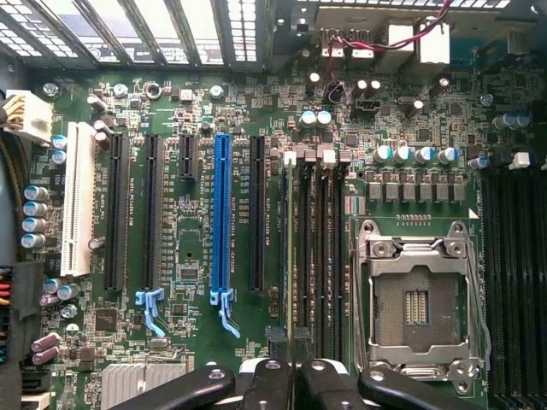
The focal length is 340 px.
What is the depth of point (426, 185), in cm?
20.3
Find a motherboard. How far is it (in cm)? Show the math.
Pixel: (225, 219)
Edges: (26, 238), (484, 235)
Apparent size = sqrt((484 - 26)**2 + (238 - 235)**2) = 458 px
Real size ~ 27.2 cm
Distance from the camera = focal length * real size / apparent size = 340 * 27.2 / 458 = 20.2 cm
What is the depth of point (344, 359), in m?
0.20
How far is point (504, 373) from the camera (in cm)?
20.0
